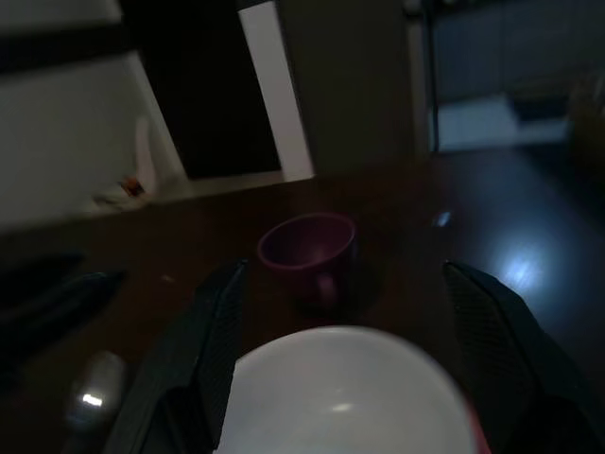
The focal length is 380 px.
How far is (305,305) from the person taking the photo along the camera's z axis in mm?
361

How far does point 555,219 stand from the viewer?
39.8 centimetres

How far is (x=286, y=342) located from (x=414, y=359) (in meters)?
0.09

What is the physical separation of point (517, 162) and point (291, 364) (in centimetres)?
44.2

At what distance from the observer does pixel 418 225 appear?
453mm

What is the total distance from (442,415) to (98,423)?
254 millimetres

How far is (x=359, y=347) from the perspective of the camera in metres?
0.28

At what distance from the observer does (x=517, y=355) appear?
0.236 ft

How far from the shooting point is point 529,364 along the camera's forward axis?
69 mm

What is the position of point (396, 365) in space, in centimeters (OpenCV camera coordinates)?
(6.4, 9.5, 25.7)

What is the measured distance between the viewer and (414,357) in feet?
0.84

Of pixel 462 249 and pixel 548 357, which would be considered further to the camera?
pixel 462 249

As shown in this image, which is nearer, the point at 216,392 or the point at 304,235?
the point at 216,392

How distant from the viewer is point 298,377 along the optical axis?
27.0 centimetres

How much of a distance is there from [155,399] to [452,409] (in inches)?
8.32

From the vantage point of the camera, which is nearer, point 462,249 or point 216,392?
point 216,392

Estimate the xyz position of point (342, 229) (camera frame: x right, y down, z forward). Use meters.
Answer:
(0.039, 0.006, 0.367)

